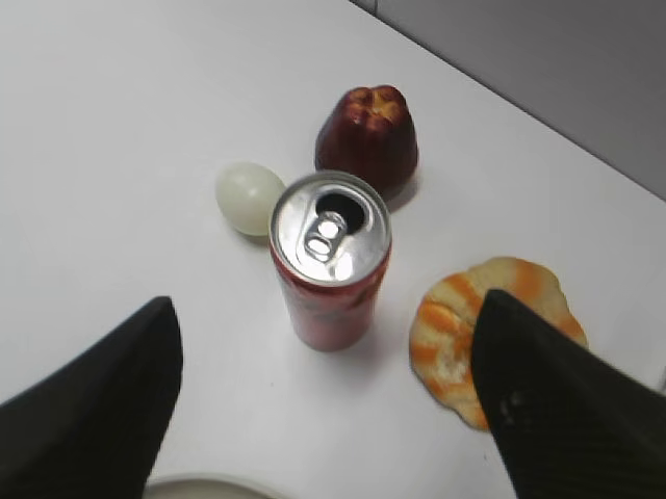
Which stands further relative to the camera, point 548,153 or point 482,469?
point 548,153

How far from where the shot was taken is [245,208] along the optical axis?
0.35 meters

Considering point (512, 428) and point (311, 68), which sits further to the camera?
point (311, 68)

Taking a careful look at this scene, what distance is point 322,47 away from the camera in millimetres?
454

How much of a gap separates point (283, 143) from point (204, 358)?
177 mm

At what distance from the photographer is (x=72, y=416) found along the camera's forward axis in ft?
0.24

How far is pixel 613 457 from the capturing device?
68 mm

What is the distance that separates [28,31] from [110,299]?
294 mm

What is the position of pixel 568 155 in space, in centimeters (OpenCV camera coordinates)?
(18.1, -5.8, 39.8)

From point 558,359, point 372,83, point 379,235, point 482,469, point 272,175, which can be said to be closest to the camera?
point 558,359

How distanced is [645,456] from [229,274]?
32.7 centimetres

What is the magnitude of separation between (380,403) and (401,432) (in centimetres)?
2.1

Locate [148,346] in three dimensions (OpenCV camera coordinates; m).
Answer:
(-0.036, 0.023, 0.100)

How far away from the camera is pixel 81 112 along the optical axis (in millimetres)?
440

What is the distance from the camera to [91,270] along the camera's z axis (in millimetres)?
379

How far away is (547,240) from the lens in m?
0.37

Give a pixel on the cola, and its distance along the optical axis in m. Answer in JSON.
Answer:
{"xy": [331, 260], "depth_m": 0.221}

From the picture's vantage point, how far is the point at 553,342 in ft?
0.31
